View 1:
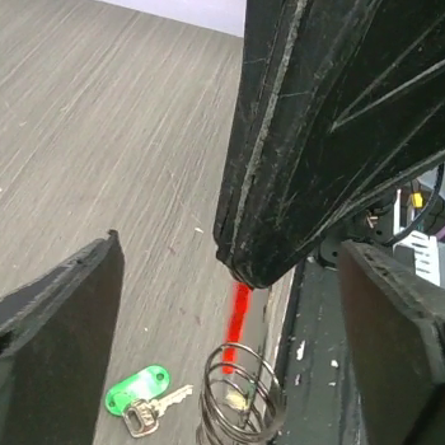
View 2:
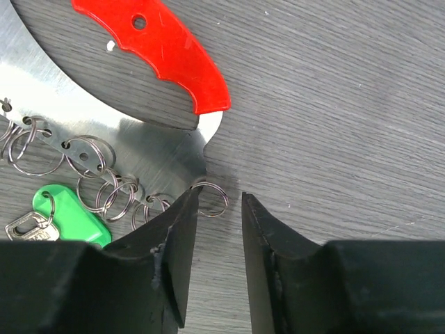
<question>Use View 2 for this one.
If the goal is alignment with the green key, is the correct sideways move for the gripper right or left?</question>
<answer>Left.</answer>
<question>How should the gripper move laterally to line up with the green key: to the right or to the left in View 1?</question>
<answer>Left.</answer>
